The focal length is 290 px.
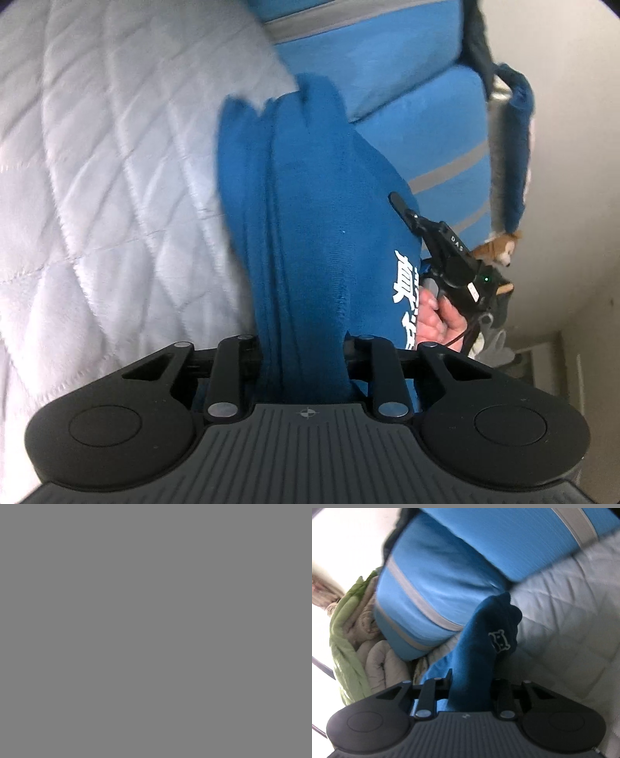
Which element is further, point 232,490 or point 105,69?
point 105,69

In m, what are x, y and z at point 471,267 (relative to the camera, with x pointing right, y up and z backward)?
(0.191, -0.011, -0.297)

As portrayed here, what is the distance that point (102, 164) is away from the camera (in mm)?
103

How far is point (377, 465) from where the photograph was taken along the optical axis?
43 mm

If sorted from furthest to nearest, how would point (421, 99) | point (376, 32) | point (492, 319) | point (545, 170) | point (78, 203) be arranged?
point (492, 319), point (545, 170), point (421, 99), point (376, 32), point (78, 203)

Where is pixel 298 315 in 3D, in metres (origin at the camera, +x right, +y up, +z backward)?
(-0.004, -0.023, -0.112)

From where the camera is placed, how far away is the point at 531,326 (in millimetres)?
2452

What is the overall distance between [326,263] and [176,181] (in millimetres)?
100

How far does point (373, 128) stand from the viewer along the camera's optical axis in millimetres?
446

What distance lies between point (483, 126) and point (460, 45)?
0.600 feet

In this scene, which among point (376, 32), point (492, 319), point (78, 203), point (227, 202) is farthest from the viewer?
point (492, 319)

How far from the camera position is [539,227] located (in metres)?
1.128

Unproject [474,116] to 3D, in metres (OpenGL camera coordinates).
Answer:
(0.322, 0.275, -0.435)

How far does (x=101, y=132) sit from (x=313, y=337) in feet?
0.452

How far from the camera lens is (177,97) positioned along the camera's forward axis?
15.4 cm

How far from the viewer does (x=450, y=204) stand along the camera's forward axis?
0.600 m

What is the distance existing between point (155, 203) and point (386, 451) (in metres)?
0.144

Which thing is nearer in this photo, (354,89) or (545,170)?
(354,89)

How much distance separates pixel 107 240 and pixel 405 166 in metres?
0.513

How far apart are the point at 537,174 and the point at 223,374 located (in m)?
1.306

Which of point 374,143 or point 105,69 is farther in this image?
point 374,143

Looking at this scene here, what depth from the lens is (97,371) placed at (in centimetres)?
8.5

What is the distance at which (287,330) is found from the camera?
11.2 cm
